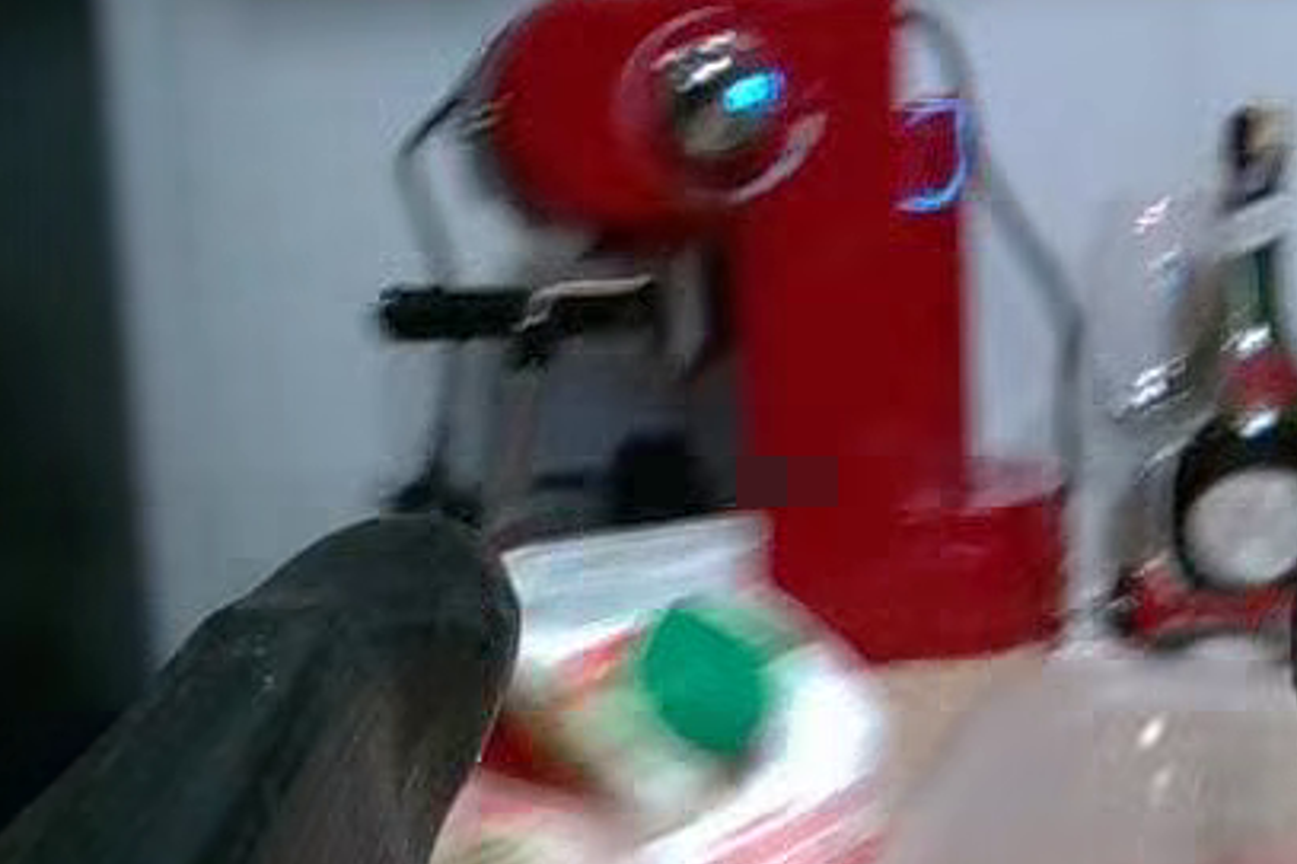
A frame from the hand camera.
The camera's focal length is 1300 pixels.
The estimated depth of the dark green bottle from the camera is 61.2 cm.
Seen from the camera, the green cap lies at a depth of 22.0 cm.
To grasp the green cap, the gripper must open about 2.5 cm.
